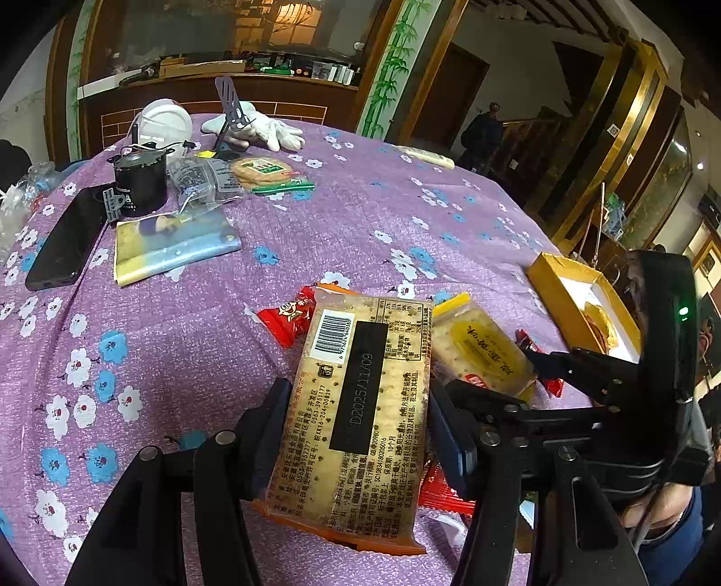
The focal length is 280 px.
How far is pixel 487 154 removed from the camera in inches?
99.67

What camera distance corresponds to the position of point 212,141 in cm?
33.1

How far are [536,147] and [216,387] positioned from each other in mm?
3810

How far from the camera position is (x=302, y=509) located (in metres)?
0.079

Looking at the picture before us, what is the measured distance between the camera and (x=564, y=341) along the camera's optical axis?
270mm

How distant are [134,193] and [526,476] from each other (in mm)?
323

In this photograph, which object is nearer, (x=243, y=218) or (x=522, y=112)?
(x=243, y=218)

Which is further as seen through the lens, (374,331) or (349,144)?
(349,144)

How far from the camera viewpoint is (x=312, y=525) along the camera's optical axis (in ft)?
0.245

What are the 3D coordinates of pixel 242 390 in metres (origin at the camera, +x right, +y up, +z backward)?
(-0.063, -0.043, -0.139)

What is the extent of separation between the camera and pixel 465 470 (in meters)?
0.066

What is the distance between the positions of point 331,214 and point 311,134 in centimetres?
26.7

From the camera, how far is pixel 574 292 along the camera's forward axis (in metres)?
0.357

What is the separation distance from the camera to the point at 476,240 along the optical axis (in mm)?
353

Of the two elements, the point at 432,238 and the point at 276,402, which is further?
the point at 432,238

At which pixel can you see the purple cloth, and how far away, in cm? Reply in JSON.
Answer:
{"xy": [315, 225], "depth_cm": 25.1}

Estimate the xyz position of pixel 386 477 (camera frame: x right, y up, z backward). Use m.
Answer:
(0.011, -0.059, -0.085)

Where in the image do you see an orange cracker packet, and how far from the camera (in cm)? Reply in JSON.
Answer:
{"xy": [365, 405], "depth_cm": 10.3}

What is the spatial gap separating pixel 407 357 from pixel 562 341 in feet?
0.913
